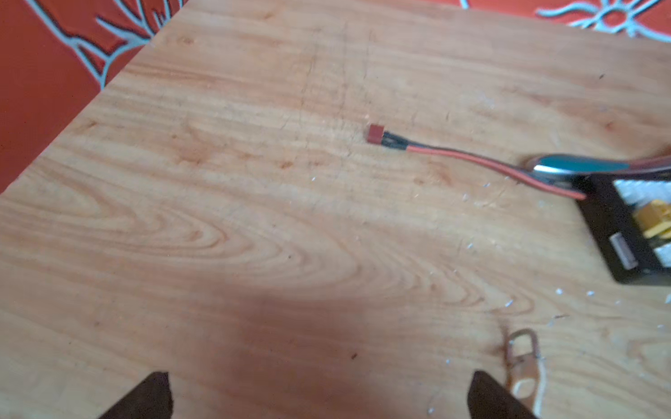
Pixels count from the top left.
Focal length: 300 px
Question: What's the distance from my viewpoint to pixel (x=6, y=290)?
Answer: 0.161 m.

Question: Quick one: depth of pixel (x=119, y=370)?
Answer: 0.145 m.

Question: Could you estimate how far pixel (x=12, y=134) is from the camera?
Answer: 0.231 m.

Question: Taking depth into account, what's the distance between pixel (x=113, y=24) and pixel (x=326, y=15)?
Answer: 0.223 m.

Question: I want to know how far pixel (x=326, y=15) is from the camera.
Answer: 0.344 m.

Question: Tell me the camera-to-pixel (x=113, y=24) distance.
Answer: 0.299 m.

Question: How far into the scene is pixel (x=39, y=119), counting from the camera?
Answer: 0.247 m.

